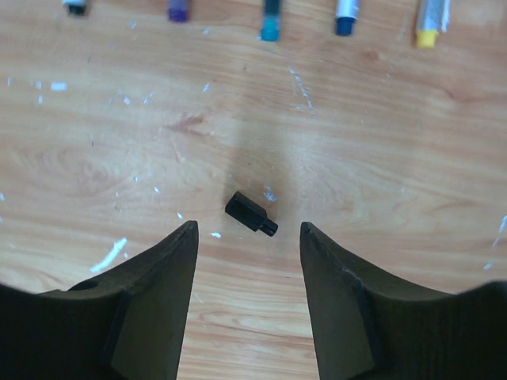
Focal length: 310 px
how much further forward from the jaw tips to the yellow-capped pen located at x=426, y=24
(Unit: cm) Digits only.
9.0
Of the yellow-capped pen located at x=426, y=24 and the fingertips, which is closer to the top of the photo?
the yellow-capped pen located at x=426, y=24
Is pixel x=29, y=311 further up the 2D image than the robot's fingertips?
no
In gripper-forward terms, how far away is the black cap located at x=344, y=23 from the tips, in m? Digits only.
0.088
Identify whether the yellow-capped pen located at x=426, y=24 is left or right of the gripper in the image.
right
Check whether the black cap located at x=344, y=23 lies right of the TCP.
yes
